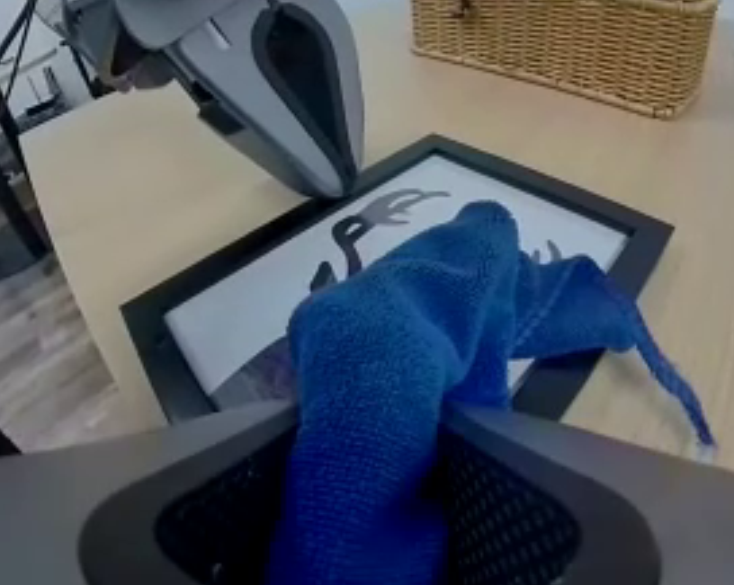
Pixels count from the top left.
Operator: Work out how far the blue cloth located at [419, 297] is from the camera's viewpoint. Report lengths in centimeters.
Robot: 11.3 centimeters.
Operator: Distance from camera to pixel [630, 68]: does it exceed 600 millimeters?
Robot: No.
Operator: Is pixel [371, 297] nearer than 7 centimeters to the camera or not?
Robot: No.
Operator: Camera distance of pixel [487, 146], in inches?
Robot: 10.0 inches.
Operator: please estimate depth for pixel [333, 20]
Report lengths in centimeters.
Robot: 17.6 centimeters.
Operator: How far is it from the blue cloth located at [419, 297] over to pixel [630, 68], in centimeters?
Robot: 28.9 centimeters.
